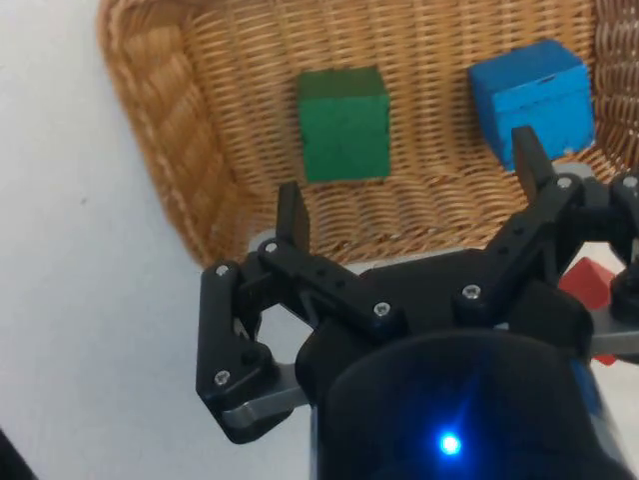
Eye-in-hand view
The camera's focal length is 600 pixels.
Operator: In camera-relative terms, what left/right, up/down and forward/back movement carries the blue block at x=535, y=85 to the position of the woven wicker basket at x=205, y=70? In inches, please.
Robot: Left: 7.2 inches, then up: 0.8 inches, then forward: 1.7 inches
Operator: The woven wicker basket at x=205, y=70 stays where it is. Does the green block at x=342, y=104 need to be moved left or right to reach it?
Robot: Left
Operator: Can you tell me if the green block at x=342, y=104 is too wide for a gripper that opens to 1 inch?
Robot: Yes
